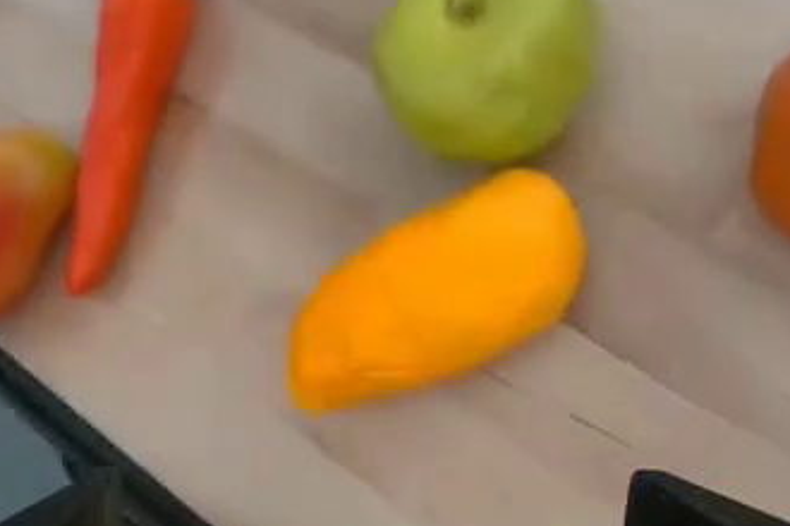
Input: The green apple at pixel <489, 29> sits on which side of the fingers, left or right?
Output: right
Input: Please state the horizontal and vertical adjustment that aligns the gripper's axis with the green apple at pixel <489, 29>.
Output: right 42 millimetres / up 69 millimetres
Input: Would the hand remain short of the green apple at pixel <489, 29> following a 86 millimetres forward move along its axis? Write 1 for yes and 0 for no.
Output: 1
